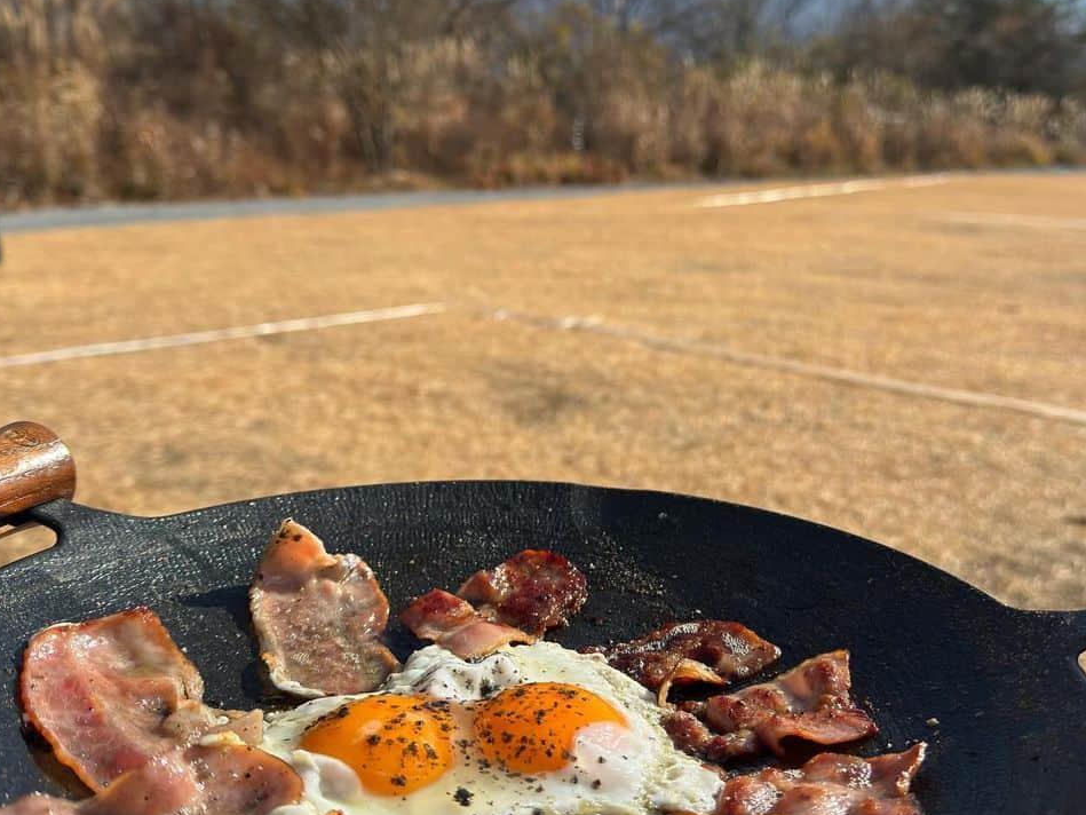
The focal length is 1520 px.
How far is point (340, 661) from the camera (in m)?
0.459
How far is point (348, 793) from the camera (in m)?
0.383
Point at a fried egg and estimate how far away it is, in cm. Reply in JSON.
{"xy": [480, 770], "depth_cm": 39.6}
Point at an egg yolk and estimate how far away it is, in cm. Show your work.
Location: (389, 741)
Edge pixels: (302, 735), (454, 745)
Apparent size = sqrt((454 - 302)**2 + (745 - 735)**2) = 152 px
Actual size ~ 4.0 cm
Distance = focal length * actual size / apparent size = 1520 * 4.0 / 152 = 40.0 cm
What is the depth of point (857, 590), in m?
0.478
